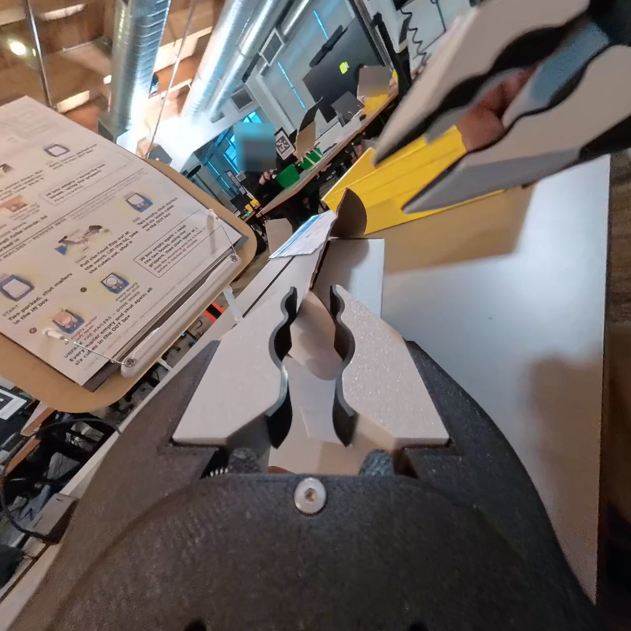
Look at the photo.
Input: Depth reading at pixel <538, 344>, in m? Tell me briefly.
Output: The estimated depth of pixel <538, 344> from the camera is 0.190 metres.
Input: What's the z-distance of pixel <453, 322> from the camera, in m? Tell me briefly.
Output: Relative to the camera, pixel <453, 322> sits at a depth of 0.249 metres.
Input: What distance is pixel <384, 8> from the camera at, in m? Tell me briefly.
Output: Along the camera's viewing axis, pixel <384, 8> is 4.974 metres out.
Input: Of pixel <16, 401> and pixel <86, 469>, which is a longer way from the camera? Tell me briefly.
Output: Measured from the camera, the farther of pixel <16, 401> and pixel <86, 469> is pixel <16, 401>.
Input: Estimate the real-world distance between pixel <453, 322> and pixel <452, 76>. [m] Tell me briefly.
Output: The segment joining pixel <453, 322> and pixel <452, 76> has a length of 0.193 metres.
Input: Please determine how far apart pixel <384, 8> and pixel <538, 344> are. [m] Tell me briefly.
Output: Measured in 3D, the distance from pixel <384, 8> to pixel <538, 344> is 7.593 metres.
Input: What's the depth of pixel <539, 367> in this frame, in m? Tell me briefly.
Output: Seen from the camera, pixel <539, 367> lies at a depth of 0.179 metres.
